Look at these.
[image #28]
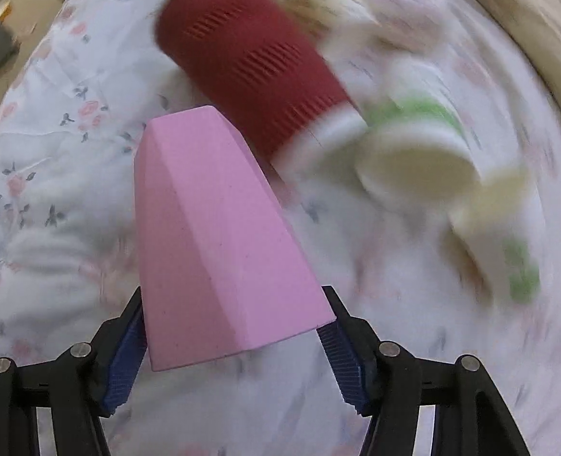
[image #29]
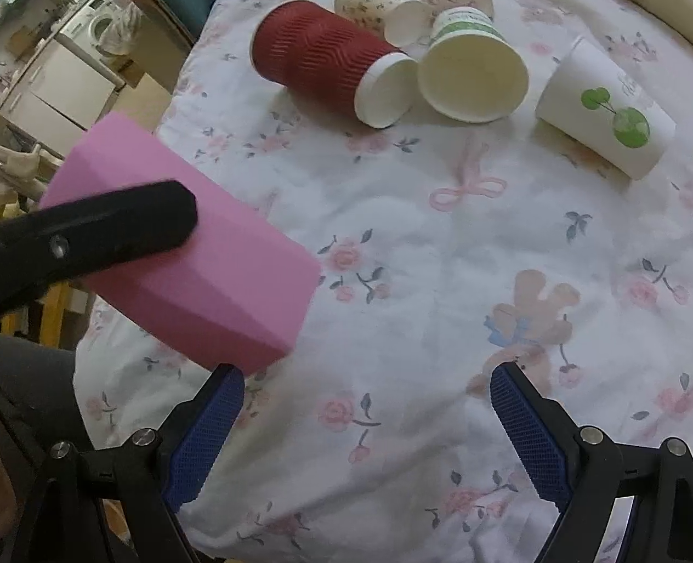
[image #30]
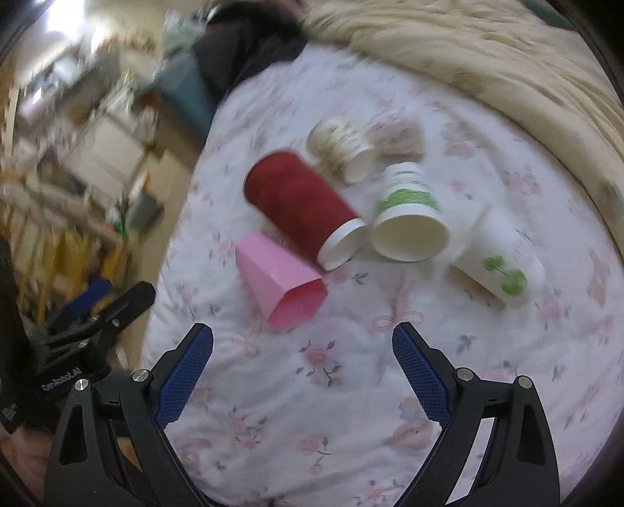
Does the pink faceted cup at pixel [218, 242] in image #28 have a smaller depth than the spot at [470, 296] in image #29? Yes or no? yes
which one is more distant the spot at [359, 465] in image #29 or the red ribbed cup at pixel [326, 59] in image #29 the red ribbed cup at pixel [326, 59] in image #29
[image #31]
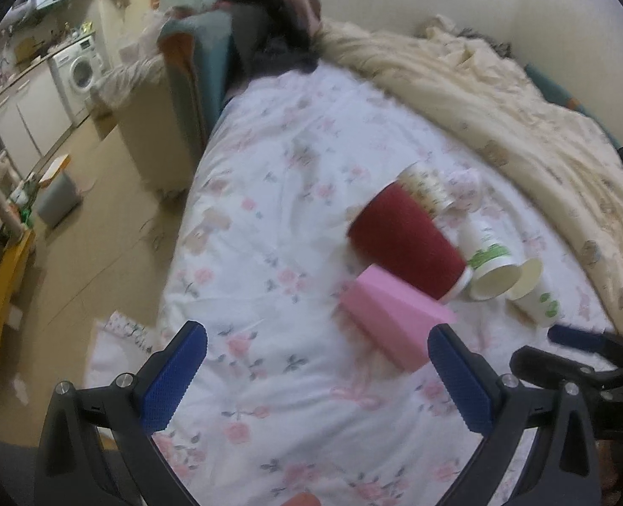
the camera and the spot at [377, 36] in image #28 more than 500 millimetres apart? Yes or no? no
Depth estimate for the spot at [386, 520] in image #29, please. 144 millimetres
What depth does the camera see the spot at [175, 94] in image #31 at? 354 millimetres
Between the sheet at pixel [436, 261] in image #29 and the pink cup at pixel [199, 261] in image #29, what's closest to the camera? the pink cup
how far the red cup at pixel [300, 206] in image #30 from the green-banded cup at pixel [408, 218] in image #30 101 millimetres
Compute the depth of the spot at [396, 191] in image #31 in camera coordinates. 245 millimetres
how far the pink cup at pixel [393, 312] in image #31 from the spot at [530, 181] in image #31 430 millimetres
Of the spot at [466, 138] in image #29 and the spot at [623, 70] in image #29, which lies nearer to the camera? the spot at [623, 70] in image #29
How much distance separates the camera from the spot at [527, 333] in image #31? 246 millimetres
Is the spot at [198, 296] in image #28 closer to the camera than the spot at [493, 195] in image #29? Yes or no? yes
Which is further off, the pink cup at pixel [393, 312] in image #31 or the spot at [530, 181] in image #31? the spot at [530, 181] in image #31
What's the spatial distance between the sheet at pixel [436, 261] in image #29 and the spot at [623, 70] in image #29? 177 millimetres
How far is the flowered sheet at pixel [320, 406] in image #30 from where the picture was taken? 201 millimetres
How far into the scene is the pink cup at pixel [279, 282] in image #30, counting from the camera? 202 millimetres
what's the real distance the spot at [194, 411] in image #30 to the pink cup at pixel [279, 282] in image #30 208 millimetres
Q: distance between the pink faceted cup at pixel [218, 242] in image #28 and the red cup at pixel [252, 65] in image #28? 103 millimetres
